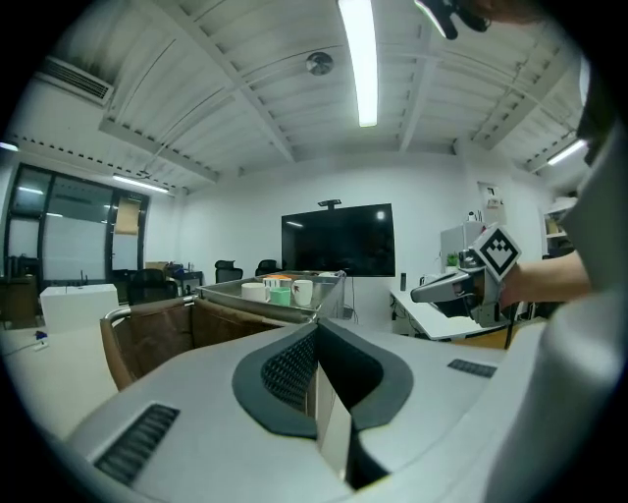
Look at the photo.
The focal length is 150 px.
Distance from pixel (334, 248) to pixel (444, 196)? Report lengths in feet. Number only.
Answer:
5.7
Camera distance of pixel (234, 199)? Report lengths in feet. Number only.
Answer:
8.3
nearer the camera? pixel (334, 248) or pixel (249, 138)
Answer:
pixel (334, 248)
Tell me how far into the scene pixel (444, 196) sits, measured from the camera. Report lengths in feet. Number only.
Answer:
5.2
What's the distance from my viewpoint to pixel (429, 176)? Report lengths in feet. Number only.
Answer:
5.5
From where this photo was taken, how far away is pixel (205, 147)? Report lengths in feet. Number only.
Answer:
5.9
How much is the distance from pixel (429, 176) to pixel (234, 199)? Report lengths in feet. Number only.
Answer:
10.7
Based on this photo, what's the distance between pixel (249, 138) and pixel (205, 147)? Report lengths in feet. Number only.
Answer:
2.7
